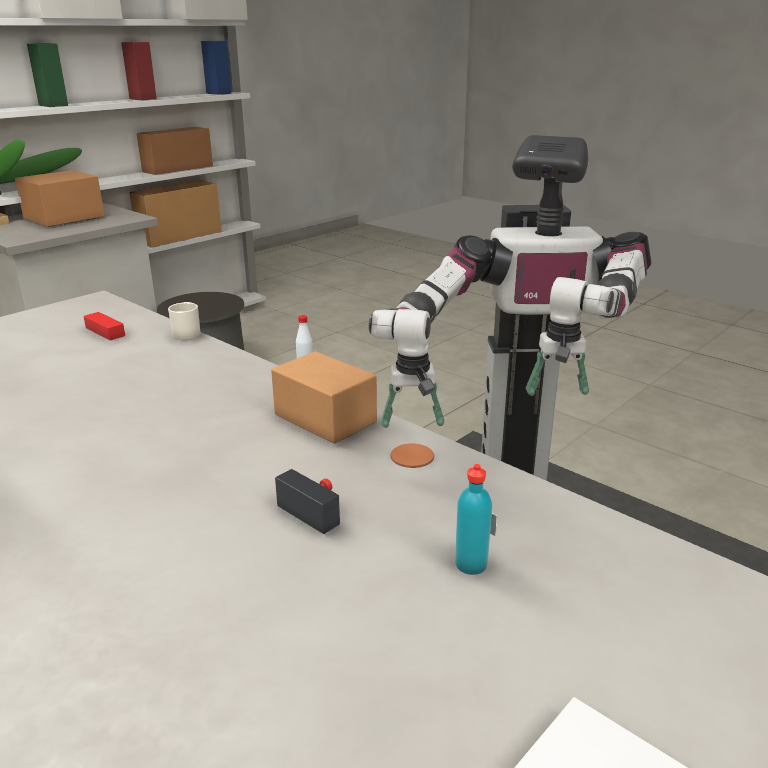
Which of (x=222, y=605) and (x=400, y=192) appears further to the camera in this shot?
(x=400, y=192)

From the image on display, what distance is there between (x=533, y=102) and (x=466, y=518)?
704.6 cm

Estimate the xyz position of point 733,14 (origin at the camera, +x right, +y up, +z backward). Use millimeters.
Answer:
(2860, 3024, -5971)

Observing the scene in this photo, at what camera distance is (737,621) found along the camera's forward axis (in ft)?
3.917

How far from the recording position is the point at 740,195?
638.0 cm

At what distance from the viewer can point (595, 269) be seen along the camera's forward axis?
1.893 m

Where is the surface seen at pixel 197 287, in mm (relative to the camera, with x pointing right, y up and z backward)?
(-1225, 634, -4791)

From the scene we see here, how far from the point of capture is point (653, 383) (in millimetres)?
3940

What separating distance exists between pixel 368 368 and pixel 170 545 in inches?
110.23

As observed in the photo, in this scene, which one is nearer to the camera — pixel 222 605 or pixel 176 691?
pixel 176 691

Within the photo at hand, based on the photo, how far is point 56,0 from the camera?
11.461 feet

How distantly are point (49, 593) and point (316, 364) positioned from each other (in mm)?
795

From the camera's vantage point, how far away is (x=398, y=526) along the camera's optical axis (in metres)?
1.426

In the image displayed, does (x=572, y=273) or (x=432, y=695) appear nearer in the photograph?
(x=432, y=695)

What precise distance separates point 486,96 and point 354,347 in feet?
15.049

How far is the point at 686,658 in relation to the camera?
1.124 m

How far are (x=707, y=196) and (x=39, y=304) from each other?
565.9 centimetres

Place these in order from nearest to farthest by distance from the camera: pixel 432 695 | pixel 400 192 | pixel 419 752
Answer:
pixel 419 752 < pixel 432 695 < pixel 400 192

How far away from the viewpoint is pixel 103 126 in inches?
158.53

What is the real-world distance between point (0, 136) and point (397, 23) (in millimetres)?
4294

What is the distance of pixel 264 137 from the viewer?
19.917ft

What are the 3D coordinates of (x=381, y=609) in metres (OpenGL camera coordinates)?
(-0.004, -0.378, -1.222)

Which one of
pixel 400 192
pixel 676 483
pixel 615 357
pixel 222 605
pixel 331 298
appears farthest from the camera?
pixel 400 192
